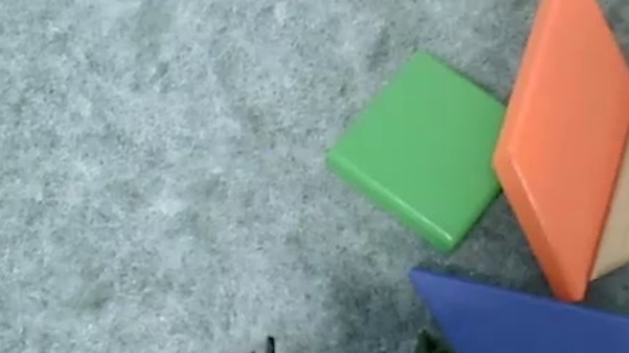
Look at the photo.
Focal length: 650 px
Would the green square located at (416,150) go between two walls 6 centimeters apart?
Yes
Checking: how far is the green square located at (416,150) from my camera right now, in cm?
13.3
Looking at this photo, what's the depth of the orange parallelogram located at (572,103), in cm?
12.3
